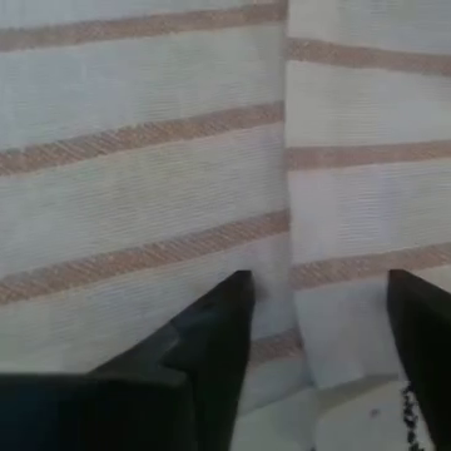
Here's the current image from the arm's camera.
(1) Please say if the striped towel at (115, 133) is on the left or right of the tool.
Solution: Left.
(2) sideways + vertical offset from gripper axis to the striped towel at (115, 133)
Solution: Left by 5.2cm and up by 4.1cm.
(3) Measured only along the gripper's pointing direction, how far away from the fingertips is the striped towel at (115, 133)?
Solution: 1.2cm.
